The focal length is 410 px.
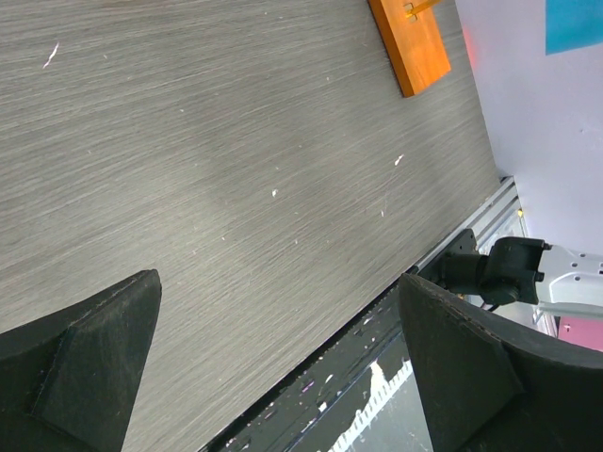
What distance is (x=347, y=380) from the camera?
0.514 m

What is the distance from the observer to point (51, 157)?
314mm

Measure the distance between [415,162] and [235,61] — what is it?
1.068 feet

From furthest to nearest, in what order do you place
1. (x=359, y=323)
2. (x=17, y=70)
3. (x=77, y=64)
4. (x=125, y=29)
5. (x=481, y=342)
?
(x=359, y=323) → (x=125, y=29) → (x=77, y=64) → (x=17, y=70) → (x=481, y=342)

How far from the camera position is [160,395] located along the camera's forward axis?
14.29 inches

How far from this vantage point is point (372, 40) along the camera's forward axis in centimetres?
57.4

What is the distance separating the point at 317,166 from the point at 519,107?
0.493 m

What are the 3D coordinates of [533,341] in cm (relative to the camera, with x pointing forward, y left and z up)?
(8.4, -4.7, -2.3)

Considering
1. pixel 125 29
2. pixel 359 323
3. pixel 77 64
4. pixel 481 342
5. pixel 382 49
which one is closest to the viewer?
pixel 481 342

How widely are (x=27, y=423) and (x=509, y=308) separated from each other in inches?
34.00

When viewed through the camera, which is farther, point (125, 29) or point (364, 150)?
point (364, 150)

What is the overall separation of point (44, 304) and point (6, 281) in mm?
32

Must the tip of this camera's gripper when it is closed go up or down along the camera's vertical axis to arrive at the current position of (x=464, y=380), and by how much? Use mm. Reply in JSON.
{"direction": "down", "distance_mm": 18}

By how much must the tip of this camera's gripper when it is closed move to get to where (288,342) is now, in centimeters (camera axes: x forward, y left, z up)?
(31.0, 0.5, -11.2)

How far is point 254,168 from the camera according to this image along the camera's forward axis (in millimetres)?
439

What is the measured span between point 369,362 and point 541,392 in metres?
0.501

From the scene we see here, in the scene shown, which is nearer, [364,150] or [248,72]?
[248,72]

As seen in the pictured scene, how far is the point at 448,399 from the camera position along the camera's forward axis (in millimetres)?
105

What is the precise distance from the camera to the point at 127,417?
0.117 metres

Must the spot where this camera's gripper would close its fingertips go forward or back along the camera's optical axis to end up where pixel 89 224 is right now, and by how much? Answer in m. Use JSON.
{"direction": "forward", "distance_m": 0.181}

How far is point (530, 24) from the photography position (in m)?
0.695

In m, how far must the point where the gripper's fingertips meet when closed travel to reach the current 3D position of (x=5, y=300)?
0.257

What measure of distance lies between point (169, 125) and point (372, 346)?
1.236ft

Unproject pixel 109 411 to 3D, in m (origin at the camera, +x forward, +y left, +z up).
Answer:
(0.104, 0.050, -0.049)

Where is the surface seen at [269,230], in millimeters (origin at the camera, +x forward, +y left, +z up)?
(448, 35, -5)

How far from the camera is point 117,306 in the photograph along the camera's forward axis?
10.9 cm

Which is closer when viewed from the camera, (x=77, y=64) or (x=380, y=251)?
(x=77, y=64)
